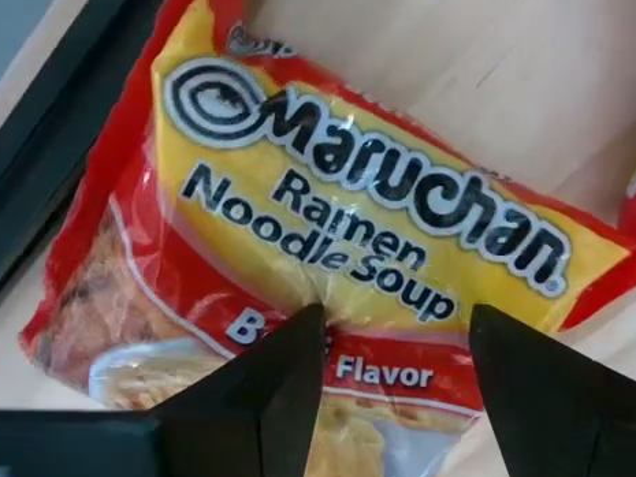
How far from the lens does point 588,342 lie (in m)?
0.132

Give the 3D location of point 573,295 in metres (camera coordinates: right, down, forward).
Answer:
(0.059, 0.013, 0.097)

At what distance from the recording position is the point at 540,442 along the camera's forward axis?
0.070 meters

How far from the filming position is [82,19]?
0.108 metres

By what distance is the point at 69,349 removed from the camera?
0.395 feet

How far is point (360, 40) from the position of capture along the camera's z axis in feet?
0.368

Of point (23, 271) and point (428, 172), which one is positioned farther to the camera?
point (23, 271)

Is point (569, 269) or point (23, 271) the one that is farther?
point (23, 271)

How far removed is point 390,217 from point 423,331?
29mm

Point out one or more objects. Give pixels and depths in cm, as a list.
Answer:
- red beef packet (324, 253): 10.2 cm

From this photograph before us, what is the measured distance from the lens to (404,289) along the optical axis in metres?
0.101

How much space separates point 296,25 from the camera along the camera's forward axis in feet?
0.370

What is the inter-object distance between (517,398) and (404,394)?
0.037m

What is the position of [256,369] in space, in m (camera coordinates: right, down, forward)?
(-0.010, 0.021, 0.071)

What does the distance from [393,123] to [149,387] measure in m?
0.090

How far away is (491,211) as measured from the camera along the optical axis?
94mm

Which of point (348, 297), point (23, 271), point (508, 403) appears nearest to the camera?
point (508, 403)

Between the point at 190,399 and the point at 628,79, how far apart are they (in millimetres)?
124
